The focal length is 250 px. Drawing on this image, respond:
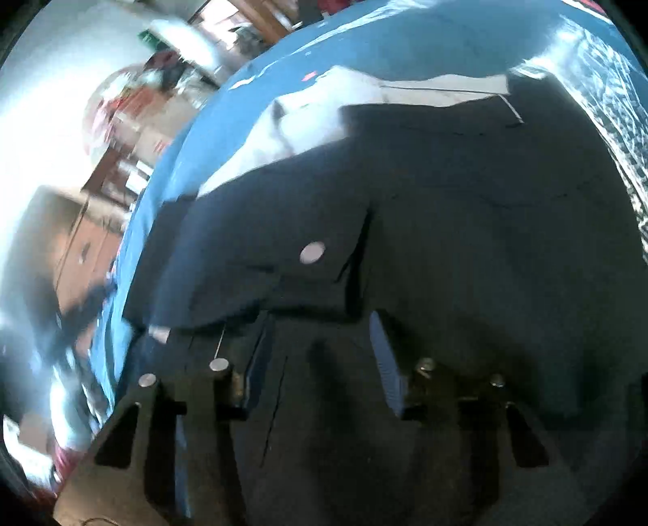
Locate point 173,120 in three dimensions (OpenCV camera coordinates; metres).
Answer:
(-1.011, -0.946, 1.307)

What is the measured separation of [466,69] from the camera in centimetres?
18.6

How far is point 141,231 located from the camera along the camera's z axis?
54.0 cm

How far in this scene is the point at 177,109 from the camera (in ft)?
4.42

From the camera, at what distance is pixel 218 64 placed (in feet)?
5.60

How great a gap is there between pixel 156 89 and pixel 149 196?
1419 millimetres

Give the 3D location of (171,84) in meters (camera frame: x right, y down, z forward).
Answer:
(-1.222, -1.419, 1.385)

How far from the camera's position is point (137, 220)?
578 mm

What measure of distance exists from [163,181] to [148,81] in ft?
4.90

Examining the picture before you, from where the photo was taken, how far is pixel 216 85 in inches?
65.79

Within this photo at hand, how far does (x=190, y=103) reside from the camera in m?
1.46

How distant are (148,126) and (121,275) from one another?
1.20 meters

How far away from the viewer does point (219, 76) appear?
170.6 cm

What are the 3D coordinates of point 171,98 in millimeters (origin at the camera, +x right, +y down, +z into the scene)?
(-1098, -1172, 1310)

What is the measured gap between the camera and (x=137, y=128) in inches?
44.68
